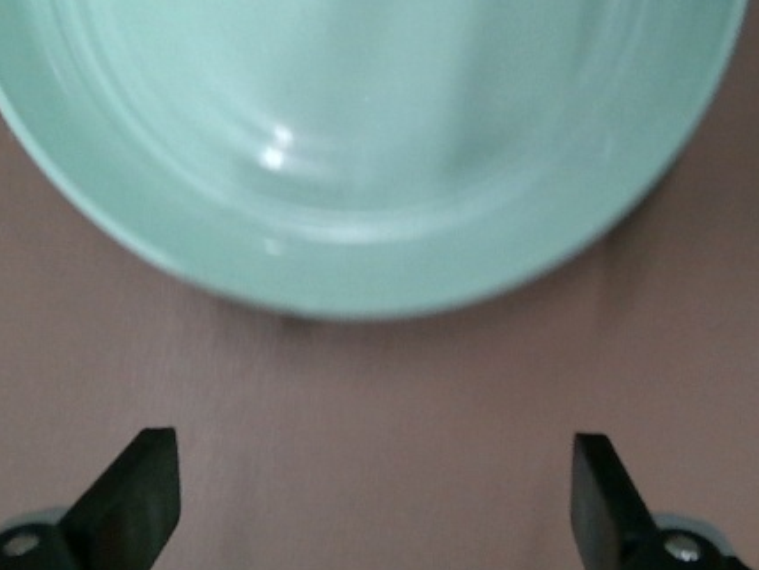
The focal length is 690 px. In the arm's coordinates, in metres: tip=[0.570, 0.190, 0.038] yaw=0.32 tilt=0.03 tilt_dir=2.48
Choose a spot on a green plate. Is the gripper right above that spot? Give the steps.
Green plate: pixel (334, 112)
Where the gripper would land: (391, 384)
Offset right in the picture: about -0.014 m
Offset up in the picture: about 0.082 m
Picture right, in the arm's axes = (cos(yaw), sin(yaw)) = (cos(0.32), sin(0.32)) = (0.949, 0.315)
Picture up, in the arm's axes = (-sin(yaw), cos(yaw)) = (-0.315, 0.949)
Move = offset right * picture right + offset up * picture up = -0.014 * (0.949, 0.315) + 0.082 * (-0.315, 0.949) = (-0.039, 0.073) m
Goal = tip + move = (0.570, 0.190) + (-0.039, 0.073) = (0.531, 0.263) m
Length of the move = sqrt((-0.039)^2 + 0.073^2) = 0.083 m
Lined up (within 0.02 m)? 0.083 >= 0.02, so no
